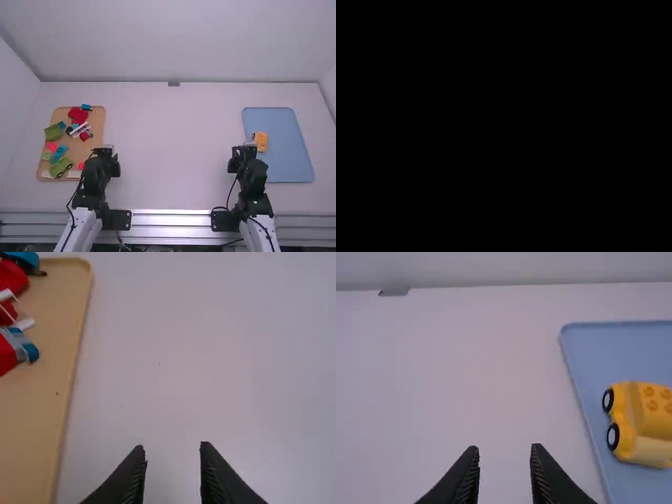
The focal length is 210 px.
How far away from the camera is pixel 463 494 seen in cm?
6.2

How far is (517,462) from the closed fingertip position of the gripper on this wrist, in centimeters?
14.6

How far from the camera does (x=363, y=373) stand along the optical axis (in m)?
0.316

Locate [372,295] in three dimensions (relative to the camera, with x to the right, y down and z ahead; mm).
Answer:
(-303, -194, 466)

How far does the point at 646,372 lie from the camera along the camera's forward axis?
0.306 m

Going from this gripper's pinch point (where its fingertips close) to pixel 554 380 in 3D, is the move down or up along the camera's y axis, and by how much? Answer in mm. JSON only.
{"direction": "up", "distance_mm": 35}

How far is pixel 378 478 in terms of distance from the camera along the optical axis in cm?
22.0

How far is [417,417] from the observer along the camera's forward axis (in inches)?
10.50

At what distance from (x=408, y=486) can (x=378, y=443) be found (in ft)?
0.224

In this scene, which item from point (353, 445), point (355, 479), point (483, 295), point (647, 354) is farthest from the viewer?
point (483, 295)

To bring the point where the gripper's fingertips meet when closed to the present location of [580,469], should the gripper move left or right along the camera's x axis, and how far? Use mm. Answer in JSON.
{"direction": "right", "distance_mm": 83}

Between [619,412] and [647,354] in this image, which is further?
[647,354]

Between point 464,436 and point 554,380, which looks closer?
point 464,436

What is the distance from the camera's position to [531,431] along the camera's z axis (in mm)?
252

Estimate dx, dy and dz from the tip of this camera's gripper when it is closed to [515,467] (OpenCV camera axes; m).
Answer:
(0.012, 0.061, 0.131)

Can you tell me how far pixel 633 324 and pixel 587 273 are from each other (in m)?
0.192

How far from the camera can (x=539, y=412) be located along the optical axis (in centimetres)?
26.8

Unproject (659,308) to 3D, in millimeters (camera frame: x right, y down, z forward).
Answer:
(313, -146, 413)

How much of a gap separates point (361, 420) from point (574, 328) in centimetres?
36.1

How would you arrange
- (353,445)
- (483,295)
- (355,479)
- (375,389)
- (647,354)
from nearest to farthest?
(355,479)
(353,445)
(375,389)
(647,354)
(483,295)

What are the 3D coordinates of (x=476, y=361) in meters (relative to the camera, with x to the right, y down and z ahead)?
(-0.044, -0.030, 0.328)

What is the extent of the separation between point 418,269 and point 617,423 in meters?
0.509

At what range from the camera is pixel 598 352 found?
1.097 feet

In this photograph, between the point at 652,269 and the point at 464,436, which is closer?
the point at 464,436

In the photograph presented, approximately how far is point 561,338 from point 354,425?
0.327 metres

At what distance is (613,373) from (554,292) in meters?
0.252

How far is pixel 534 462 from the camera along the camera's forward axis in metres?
0.081
